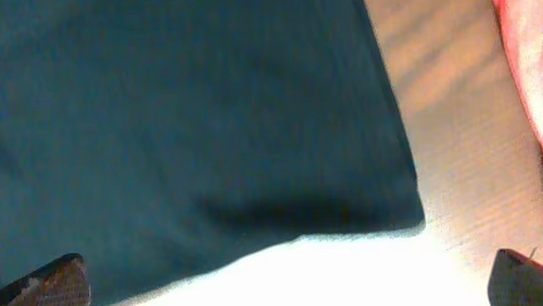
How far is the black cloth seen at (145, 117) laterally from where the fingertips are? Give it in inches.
Estimate: 3.2 in to the left.

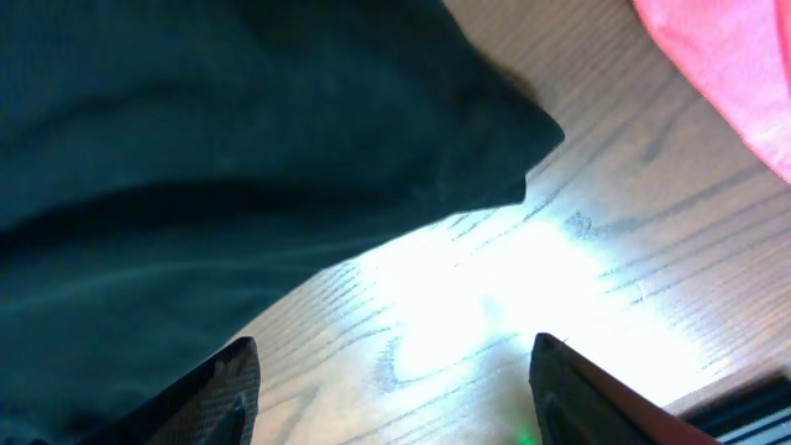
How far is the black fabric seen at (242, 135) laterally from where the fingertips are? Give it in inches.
Estimate: 3.2 in to the left.

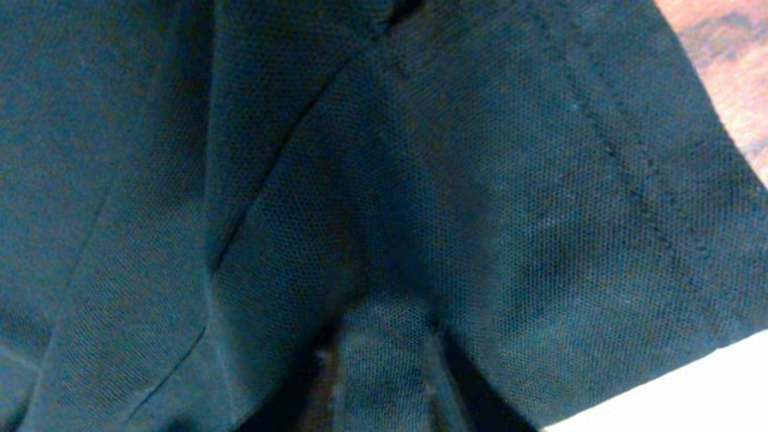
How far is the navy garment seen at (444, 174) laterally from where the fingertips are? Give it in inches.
Estimate: 0.6 in to the right.

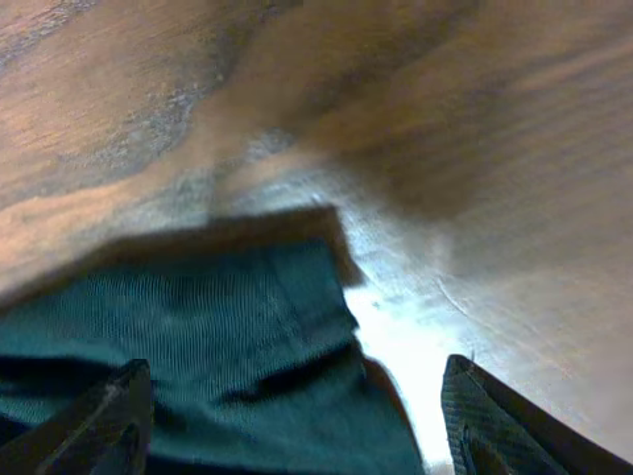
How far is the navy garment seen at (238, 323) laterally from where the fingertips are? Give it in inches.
Estimate: 0.6 in to the left.

